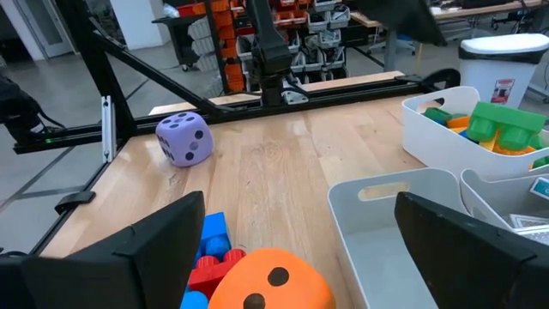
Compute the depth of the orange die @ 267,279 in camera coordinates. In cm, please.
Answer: 21.7 centimeters.
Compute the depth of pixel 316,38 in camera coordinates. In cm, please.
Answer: 216.2 centimeters.
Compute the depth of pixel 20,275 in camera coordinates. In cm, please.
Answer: 3.7 centimeters.
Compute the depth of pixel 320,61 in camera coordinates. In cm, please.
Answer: 223.1 centimeters.
